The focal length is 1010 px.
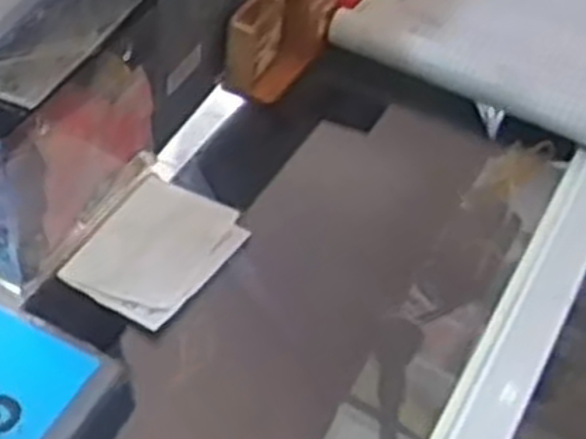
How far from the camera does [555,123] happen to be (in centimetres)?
76.1

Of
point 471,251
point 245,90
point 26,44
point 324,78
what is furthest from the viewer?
point 471,251

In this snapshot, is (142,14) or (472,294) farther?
(472,294)

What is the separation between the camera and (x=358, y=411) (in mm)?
1057

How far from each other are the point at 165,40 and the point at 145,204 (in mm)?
109

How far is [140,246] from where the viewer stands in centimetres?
64.4

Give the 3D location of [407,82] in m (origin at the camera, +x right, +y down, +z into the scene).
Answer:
(0.088, -0.106, 0.791)

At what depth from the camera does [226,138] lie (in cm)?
77.4

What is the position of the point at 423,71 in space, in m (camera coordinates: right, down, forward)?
(0.098, -0.113, 0.775)

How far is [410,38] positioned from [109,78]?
0.896 ft

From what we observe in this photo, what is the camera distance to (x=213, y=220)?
2.191 feet

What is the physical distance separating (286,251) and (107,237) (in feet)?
2.359

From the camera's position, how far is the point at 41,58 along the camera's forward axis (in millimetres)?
547

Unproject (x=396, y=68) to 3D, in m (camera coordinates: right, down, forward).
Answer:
(0.079, -0.116, 0.783)

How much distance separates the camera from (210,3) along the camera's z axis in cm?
71.1

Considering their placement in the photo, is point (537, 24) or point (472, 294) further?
point (472, 294)

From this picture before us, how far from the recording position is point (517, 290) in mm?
670

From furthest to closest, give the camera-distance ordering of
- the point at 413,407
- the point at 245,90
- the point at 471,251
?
the point at 413,407
the point at 471,251
the point at 245,90

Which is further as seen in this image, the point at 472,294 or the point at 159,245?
the point at 472,294

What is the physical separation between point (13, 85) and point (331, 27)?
0.331 m

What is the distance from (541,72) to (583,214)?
12.4 centimetres

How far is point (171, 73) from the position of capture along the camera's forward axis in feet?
2.223
